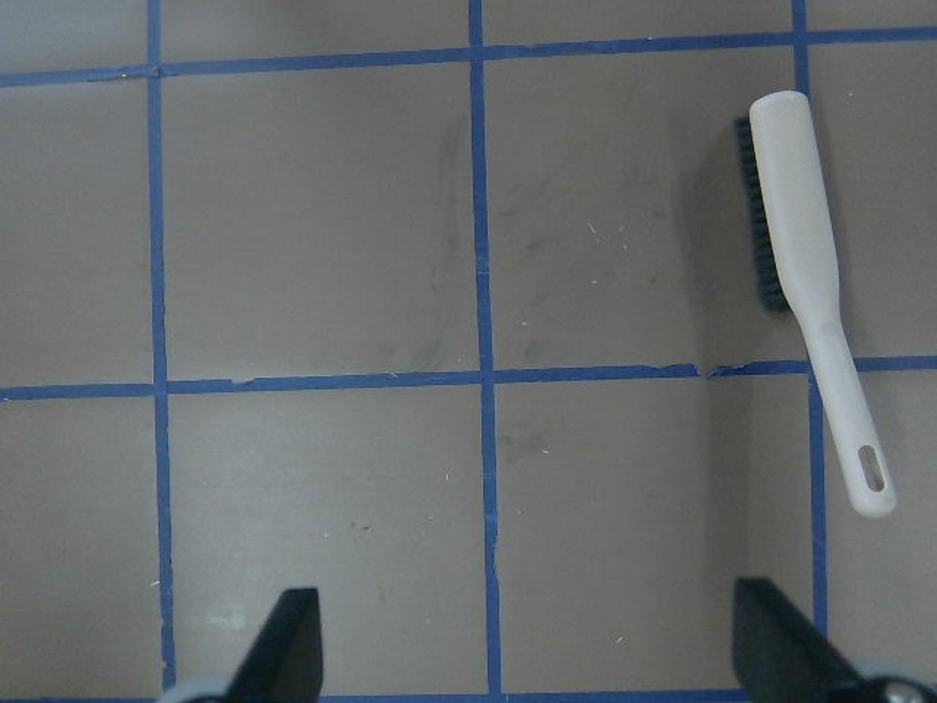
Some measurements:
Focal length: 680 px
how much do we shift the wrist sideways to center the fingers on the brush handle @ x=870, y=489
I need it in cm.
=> Right by 22.3 cm
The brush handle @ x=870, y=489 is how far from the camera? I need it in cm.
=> Approximately 40.2 cm
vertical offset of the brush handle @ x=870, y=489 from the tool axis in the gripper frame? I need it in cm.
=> Down by 4.8 cm
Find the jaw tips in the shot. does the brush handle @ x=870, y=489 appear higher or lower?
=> Higher
